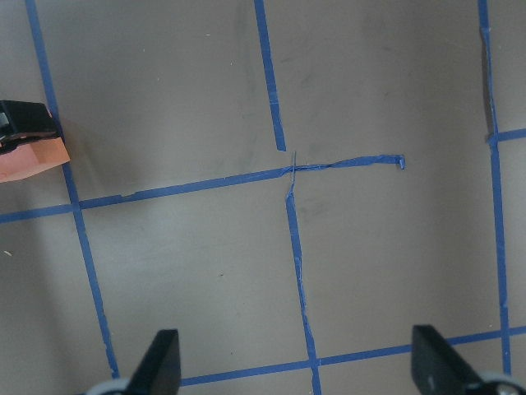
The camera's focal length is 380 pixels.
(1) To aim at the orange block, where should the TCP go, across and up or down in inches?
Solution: left 9.7, then up 2.9
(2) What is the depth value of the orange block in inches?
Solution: 14.9
